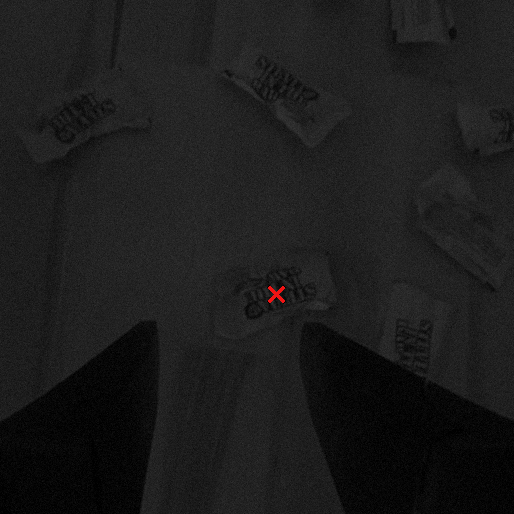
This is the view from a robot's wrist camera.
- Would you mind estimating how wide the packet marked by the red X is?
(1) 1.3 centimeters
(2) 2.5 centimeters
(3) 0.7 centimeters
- (2)
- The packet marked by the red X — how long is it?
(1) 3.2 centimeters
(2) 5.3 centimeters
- (2)
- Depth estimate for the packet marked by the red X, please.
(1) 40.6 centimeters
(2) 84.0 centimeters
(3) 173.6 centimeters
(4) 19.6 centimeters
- (4)
